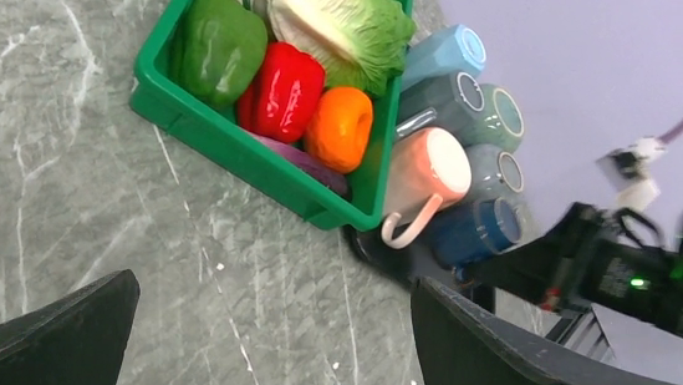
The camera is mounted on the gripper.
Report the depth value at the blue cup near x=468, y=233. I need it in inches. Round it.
19 in
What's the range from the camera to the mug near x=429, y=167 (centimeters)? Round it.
48 cm
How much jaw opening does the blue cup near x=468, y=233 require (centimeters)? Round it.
6 cm
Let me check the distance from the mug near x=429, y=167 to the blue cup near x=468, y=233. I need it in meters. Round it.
0.08 m
